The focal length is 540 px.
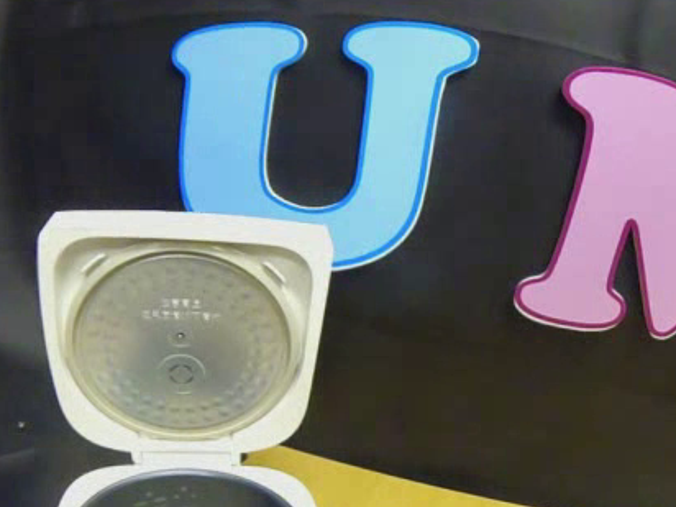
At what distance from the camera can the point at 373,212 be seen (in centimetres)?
54.2

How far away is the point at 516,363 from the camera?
54.3cm

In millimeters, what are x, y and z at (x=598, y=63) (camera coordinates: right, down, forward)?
(223, -217, 422)

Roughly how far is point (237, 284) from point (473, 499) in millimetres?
503

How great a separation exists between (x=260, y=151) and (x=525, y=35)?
0.981 feet

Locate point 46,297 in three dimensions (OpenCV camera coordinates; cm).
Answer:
(-23.8, 2.4, 38.1)

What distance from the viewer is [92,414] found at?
1.402 feet

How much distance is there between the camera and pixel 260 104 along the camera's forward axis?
1.804 ft

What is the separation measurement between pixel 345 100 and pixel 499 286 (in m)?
0.269

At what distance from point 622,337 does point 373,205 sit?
30.6 centimetres

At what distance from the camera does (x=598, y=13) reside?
0.410m

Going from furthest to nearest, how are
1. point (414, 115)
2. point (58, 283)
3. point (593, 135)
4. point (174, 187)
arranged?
point (174, 187), point (414, 115), point (593, 135), point (58, 283)

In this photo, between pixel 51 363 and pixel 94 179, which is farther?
pixel 94 179

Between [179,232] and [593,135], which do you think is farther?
[593,135]

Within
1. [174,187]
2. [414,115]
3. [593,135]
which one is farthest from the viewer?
[174,187]

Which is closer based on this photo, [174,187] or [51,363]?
[51,363]

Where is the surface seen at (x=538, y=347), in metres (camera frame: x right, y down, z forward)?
(0.215, 0.110, 0.526)

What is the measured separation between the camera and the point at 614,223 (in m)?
0.455

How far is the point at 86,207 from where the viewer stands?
667mm

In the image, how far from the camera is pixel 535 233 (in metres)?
0.492

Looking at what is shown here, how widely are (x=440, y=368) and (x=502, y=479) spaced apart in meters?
0.210

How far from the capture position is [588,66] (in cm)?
42.7

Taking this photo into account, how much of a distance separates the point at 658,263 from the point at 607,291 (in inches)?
2.46
